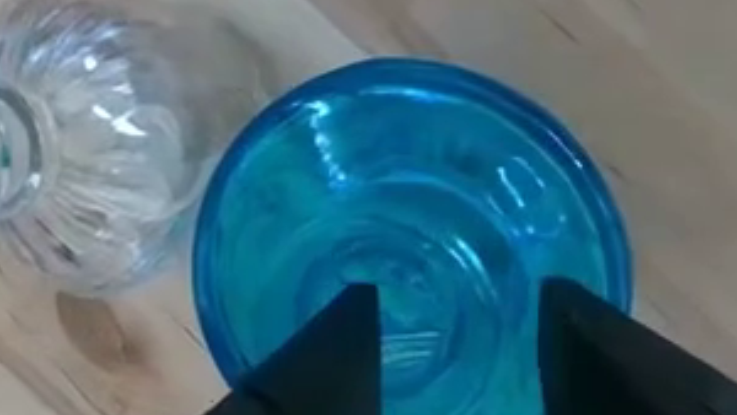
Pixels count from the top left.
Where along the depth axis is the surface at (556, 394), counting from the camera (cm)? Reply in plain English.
The surface at (556, 394) is at a depth of 9.5 centimeters.
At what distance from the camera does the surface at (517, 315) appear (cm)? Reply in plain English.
The camera sees the surface at (517, 315) at a depth of 11.6 centimeters.
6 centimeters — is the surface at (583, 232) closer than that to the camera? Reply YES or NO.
NO
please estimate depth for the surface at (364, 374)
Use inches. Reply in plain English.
The range from the camera to the surface at (364, 374) is 3.2 inches.
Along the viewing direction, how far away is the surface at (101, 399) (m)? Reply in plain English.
Relative to the camera, the surface at (101, 399) sits at a depth of 0.233 meters.
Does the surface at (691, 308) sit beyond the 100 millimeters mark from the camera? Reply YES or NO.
YES
